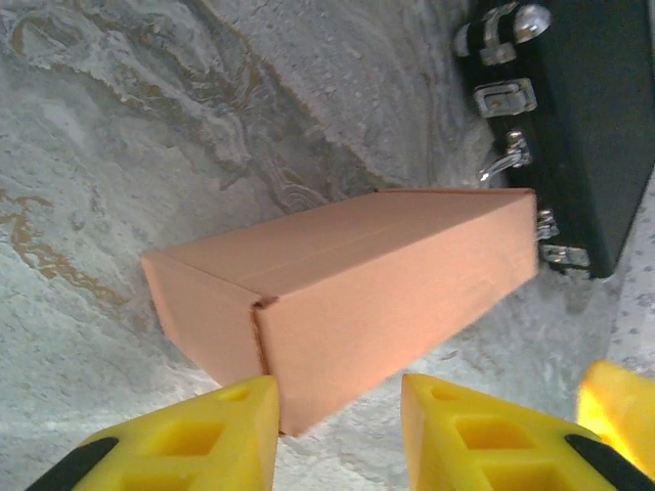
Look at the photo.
In the gripper's own frame, what is the left/right and up/down move toward the black case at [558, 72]? Report lengths in centimetres. No need to be exact. Don't use digits. right: fifteen centimetres; up: six centimetres
Distance and direction, both horizontal and vertical, from the gripper's aim to the box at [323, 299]? Report lengths in centimetres. No need to be exact. Don't use digits. left: zero centimetres; up: one centimetre
How far is the black case in front of your fingers, counting only the gripper's forward direction? Report lengths in centimetres. No need to be exact. Don't use digits. twenty-three centimetres
